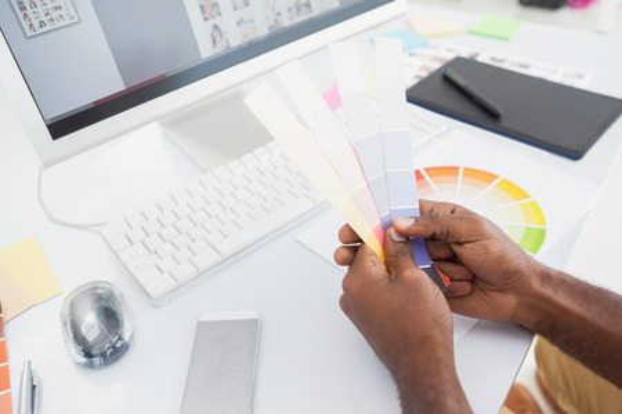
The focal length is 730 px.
[INFO] max dimension of the plastic swatch card at column 400, row 145: 0.257m.
[INFO] the white keyboard at column 221, row 218/the monitor stand at column 152, row 160 farther from lens: The monitor stand.
[INFO] the computer mouse est. width: 0.063m.
[INFO] the computer mouse depth (from camera): 0.690m.
